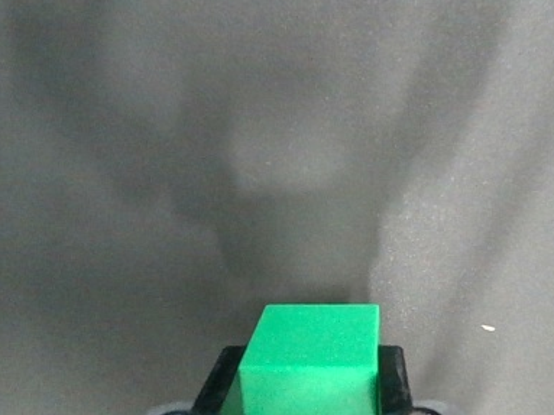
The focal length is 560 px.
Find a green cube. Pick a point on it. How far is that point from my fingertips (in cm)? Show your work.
Where the fingertips would meet: at (313, 403), depth ≈ 16.4 cm
Green cube: at (310, 365), depth ≈ 14.0 cm
Ahead = object depth - fingertip depth = 14.0 - 16.4 = -2.4 cm
Right of the fingertips ≈ 0.1 cm
Down from the fingertips ≈ -1.9 cm
Distance = √(ahead² + right² + down²) = √((-2.4)² + 0.1² + (-1.9)²) = 3.1 cm
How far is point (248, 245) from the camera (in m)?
0.192
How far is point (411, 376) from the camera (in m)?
0.214
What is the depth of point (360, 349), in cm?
14.7
